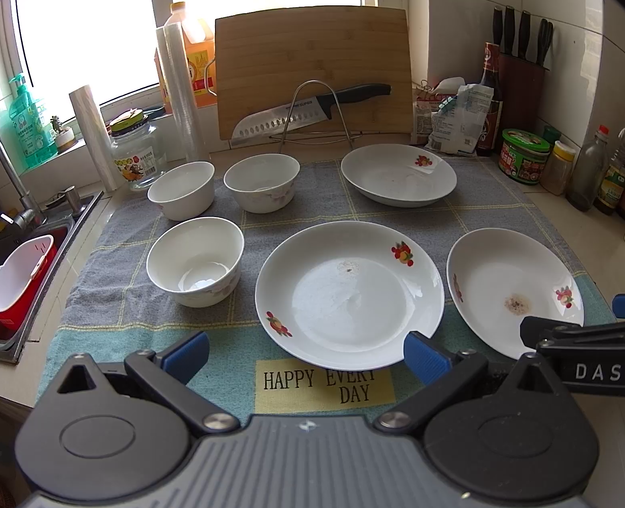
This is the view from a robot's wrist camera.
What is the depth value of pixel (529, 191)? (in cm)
44.1
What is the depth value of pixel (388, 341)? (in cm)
26.0
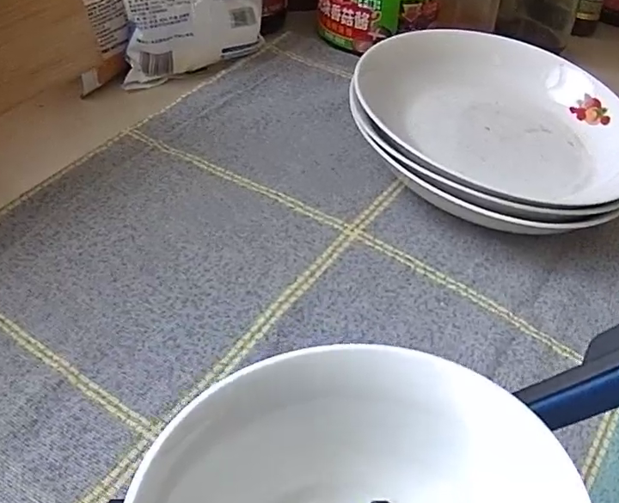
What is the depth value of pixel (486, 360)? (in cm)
28.0
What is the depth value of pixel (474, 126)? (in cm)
38.1
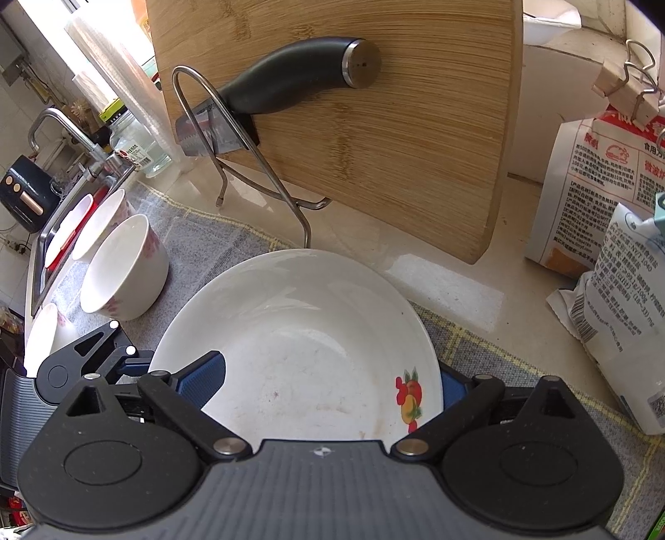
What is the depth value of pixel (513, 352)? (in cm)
13.6
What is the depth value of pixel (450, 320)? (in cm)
16.0
